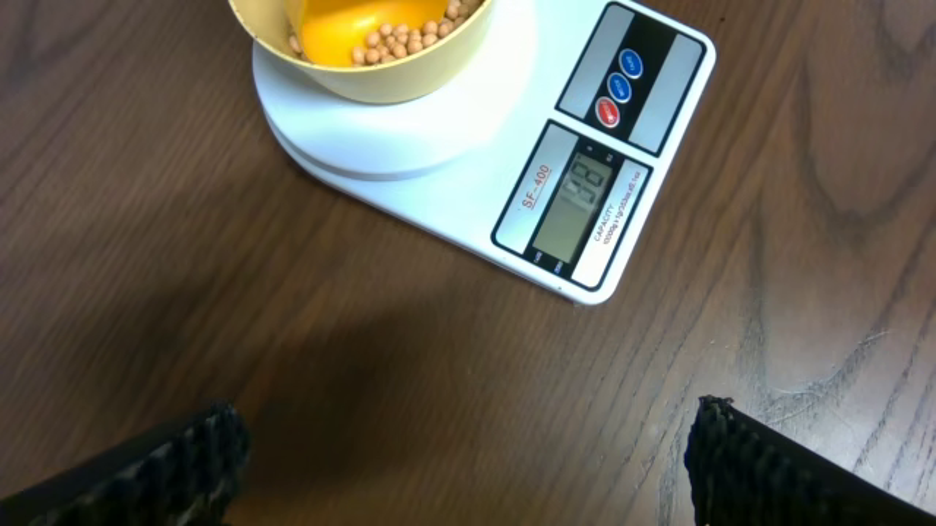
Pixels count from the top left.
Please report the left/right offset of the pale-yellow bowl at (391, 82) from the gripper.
Left: 3.2 cm
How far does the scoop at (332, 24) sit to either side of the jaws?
Left: 6.2 cm
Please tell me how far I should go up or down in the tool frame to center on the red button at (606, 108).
Up: 3.9 cm
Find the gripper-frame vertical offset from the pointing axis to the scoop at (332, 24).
Up: 7.6 cm
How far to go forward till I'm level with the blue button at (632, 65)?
18.3 cm
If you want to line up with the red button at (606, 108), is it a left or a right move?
Right
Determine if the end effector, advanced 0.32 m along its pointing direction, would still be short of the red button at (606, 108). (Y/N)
N
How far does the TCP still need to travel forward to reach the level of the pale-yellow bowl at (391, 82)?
13.6 cm
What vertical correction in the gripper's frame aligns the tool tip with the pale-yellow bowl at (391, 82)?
Up: 5.4 cm
